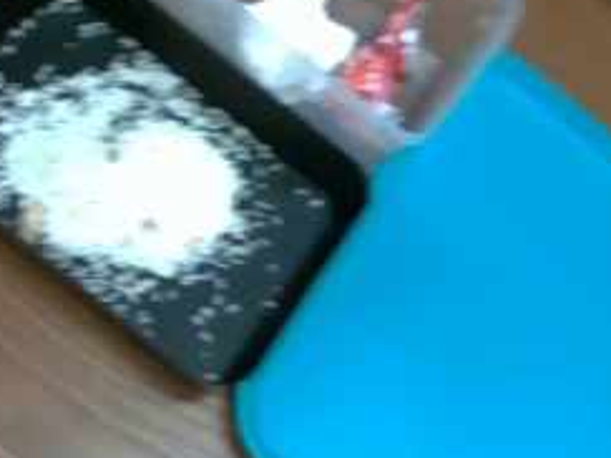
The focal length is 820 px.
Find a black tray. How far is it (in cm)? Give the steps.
Location: (204, 323)
Endpoints: (38, 258), (200, 44)
Size in the image = sqrt((200 - 38)^2 + (258 - 44)^2) = 268 px
Actual size ≈ 18.0 cm
Distance = focal length * actual size / size in the image = 820 * 18.0 / 268 = 55.1 cm
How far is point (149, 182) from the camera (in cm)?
53.2
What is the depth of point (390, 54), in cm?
62.0
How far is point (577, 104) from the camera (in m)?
0.704
